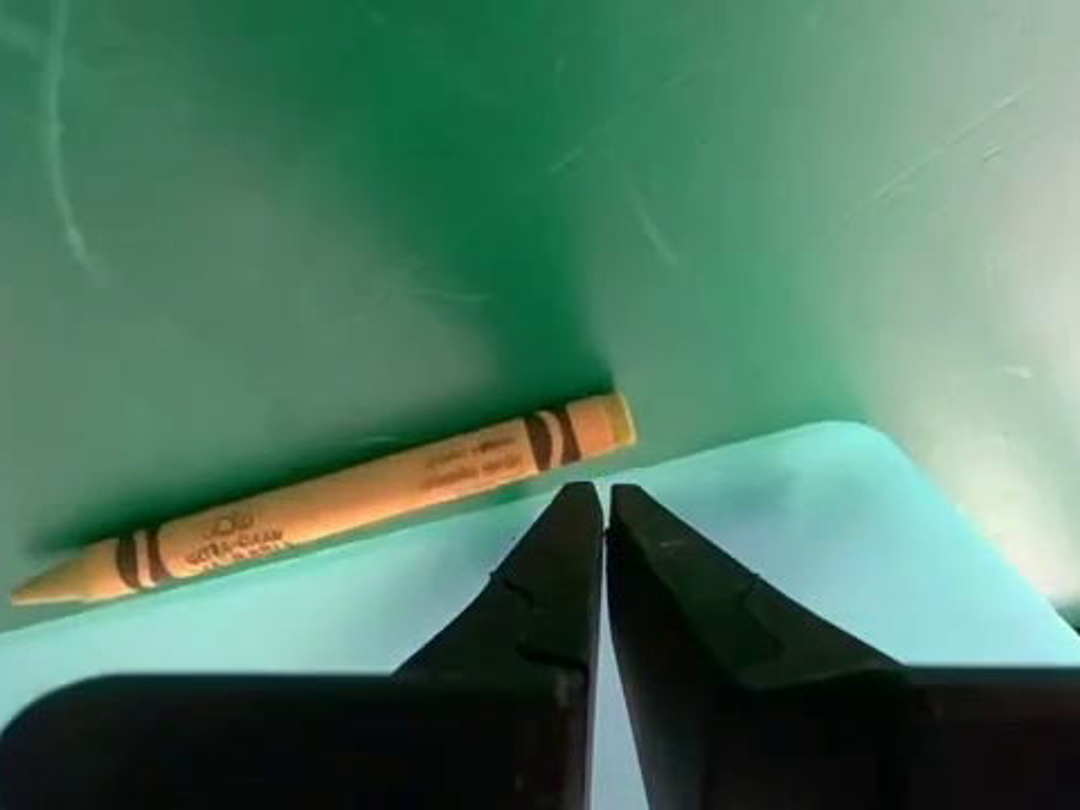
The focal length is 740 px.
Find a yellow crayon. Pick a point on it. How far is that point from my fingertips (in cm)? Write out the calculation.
Where the fingertips would meet: at (617, 524), depth ~ 10.9 cm
Yellow crayon: at (493, 457), depth ~ 10.8 cm
Forward = object depth - fingertip depth = 10.8 - 10.9 = -0.1 cm
Right of the fingertips ~ -1.8 cm
Down from the fingertips ~ -1.0 cm
Straight-line distance = sqrt(forward**2 + right**2 + down**2) = sqrt((-0.1)**2 + (-1.8)**2 + (-1.0)**2) = 2.1 cm
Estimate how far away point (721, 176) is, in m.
0.088
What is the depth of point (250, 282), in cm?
8.4
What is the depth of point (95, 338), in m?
0.084
